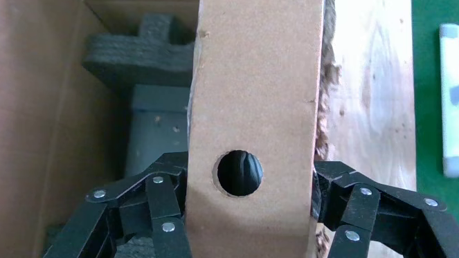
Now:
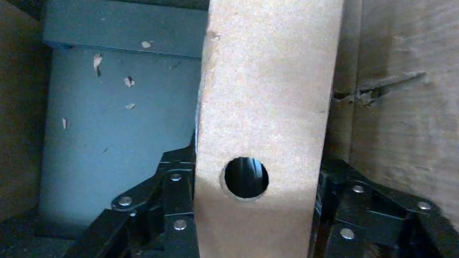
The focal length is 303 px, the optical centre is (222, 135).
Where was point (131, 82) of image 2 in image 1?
[177, 129]
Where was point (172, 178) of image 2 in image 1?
on the gripper
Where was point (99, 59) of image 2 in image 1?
[159, 117]
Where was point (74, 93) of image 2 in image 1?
[144, 135]
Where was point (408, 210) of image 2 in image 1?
on the gripper
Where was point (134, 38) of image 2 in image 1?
[179, 106]
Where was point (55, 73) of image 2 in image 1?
[135, 125]
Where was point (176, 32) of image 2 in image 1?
hidden
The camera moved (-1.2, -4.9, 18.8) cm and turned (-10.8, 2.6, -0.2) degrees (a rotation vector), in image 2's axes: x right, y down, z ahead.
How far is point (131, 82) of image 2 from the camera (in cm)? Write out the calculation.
Match in image 1: (177, 129)
Lens distortion: small
Corrected for the turn = (177, 129) rotated by (10.8, -2.6, 0.2) degrees = (162, 70)
Disparity in x = 162 - 131 = 31 px
Pixels from centre = 162 - 222 = -60 px
Depth = (focal length * move right - pixels from centre * move ahead) / disparity = (303 * (-1.2) - (-60) * 18.8) / 31 = (-363.6 - (-1128)) / 31 = 764.4 / 31 = 24.7 cm
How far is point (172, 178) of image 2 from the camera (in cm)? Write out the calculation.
Match in image 1: it moves with the camera, so can't triangulate
Estimated depth: about 11.9 cm
